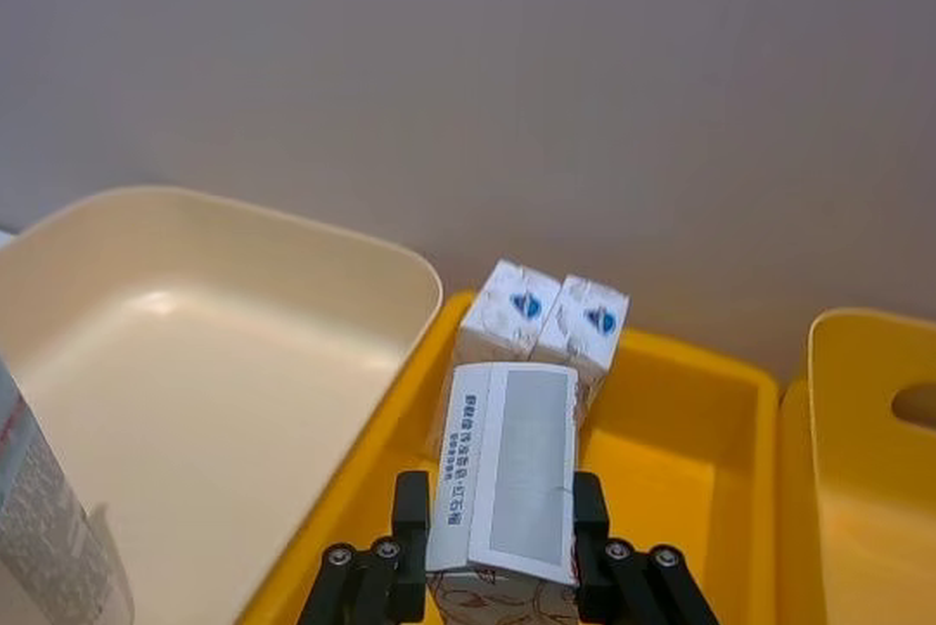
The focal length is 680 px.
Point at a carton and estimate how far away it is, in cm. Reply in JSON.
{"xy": [500, 577], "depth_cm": 14.9}
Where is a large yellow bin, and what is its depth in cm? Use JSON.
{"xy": [893, 426], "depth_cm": 34.9}
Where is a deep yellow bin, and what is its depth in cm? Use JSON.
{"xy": [679, 440], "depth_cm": 39.0}
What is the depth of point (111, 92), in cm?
41.3
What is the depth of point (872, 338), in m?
0.325
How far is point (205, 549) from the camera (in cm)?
33.4
